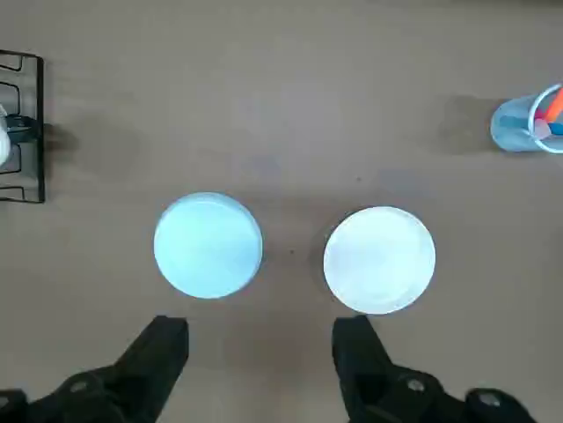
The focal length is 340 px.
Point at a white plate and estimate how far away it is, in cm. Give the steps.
Position in the image: (380, 261)
Edge pixels: (323, 260), (435, 260)
Span in the image = 435 - 323 = 112 px
True span ~ 18.3 cm
Distance = focal length * true span / span in the image = 340 * 18.3 / 112 = 55.6 cm
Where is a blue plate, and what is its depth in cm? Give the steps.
Position in the image: (207, 245)
Edge pixels: (153, 245), (262, 245)
Span in the image = 262 - 153 = 109 px
True span ~ 17.3 cm
Distance = focal length * true span / span in the image = 340 * 17.3 / 109 = 54.0 cm
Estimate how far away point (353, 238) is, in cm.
56.4
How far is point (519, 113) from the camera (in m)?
0.48
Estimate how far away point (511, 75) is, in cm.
52.8
